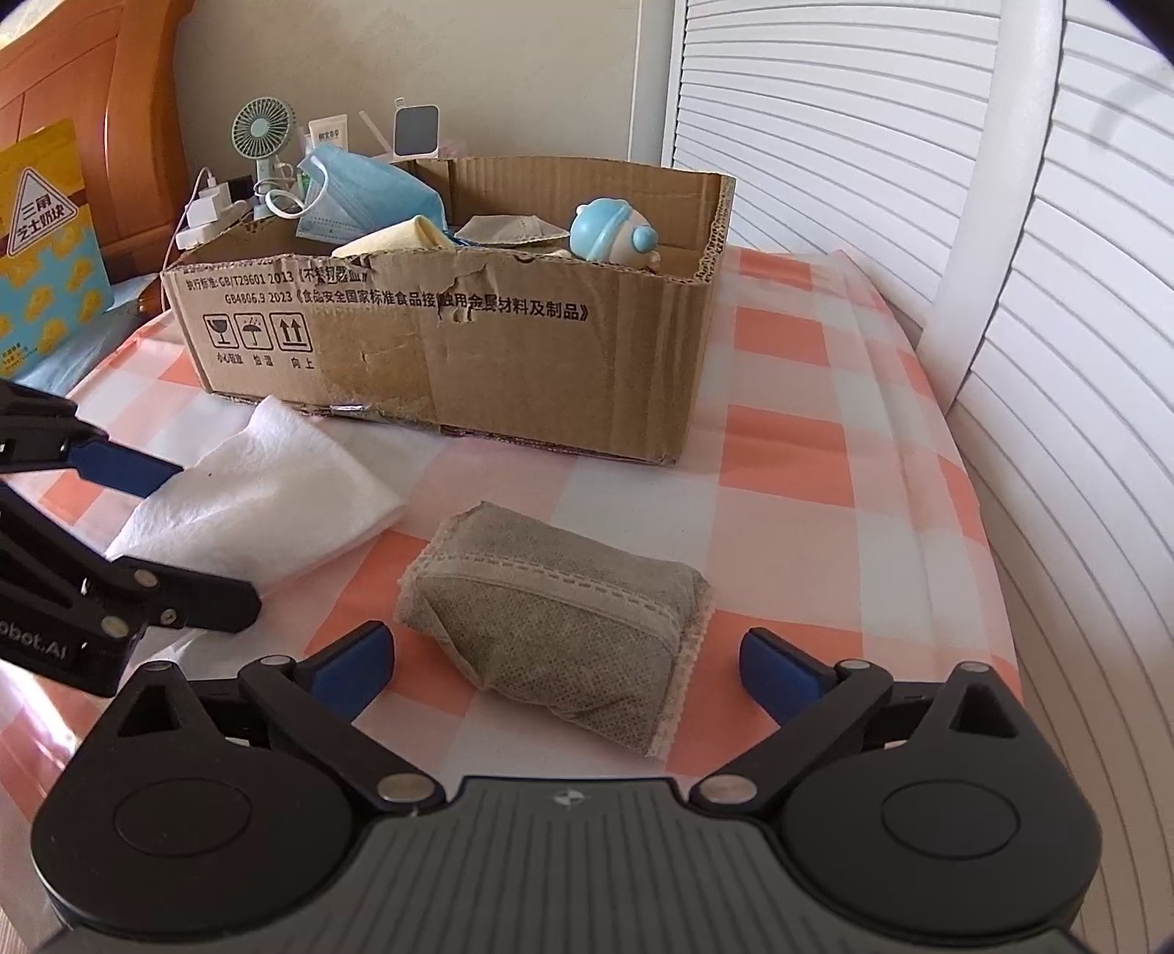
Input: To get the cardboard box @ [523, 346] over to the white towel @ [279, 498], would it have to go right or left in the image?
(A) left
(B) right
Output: A
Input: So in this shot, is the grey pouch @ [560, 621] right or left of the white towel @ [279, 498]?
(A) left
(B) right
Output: B
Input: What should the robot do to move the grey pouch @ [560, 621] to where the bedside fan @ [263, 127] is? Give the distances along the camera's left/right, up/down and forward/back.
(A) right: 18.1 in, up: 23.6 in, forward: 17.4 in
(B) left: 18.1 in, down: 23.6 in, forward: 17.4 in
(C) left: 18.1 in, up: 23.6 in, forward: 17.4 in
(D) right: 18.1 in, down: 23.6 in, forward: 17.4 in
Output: C
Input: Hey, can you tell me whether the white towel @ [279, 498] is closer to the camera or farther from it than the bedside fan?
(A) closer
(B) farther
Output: A
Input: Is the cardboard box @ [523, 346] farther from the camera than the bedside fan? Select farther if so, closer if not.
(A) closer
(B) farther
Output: A
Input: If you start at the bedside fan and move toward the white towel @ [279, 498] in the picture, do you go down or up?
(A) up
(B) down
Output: B
